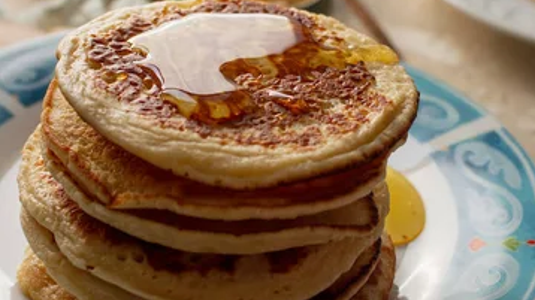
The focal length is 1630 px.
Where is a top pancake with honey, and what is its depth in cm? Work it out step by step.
Location: (236, 90)
Opposite edges: (57, 69), (416, 108)
Size in pixels = sqrt((416 - 57)**2 + (108 - 69)**2) = 361 px
Real size ~ 10.9 cm
Distance = focal length * real size / size in pixels = 1630 * 10.9 / 361 = 49.2 cm
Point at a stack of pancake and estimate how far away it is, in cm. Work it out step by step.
Location: (212, 182)
Opposite edges: (18, 275), (413, 90)
Size in pixels = sqrt((413 - 18)**2 + (275 - 90)**2) = 436 px
Real size ~ 12.9 cm
Distance = focal length * real size / size in pixels = 1630 * 12.9 / 436 = 48.2 cm
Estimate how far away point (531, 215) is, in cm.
54.3
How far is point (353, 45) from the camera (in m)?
0.53
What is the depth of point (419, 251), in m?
0.54
